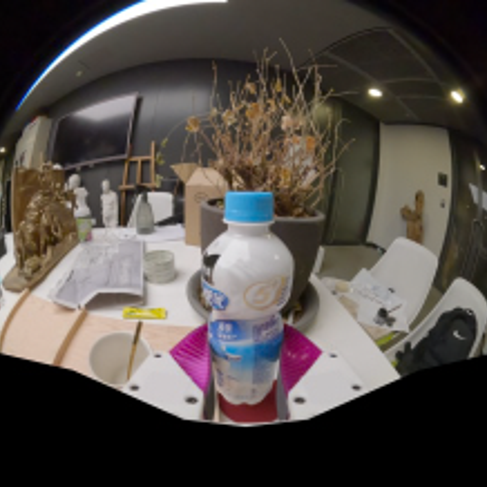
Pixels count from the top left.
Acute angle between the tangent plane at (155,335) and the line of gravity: 90 degrees
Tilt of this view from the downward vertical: 69 degrees
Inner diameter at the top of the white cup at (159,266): 7 centimetres
